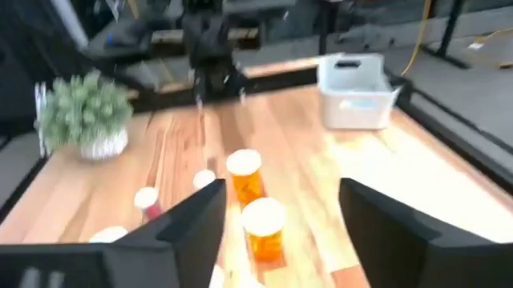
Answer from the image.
the white cap @ column 147, row 196 width (real) (m) = 0.030
the white bin @ column 358, row 95 ↔ the white cap @ column 147, row 196 distance (m) = 0.371
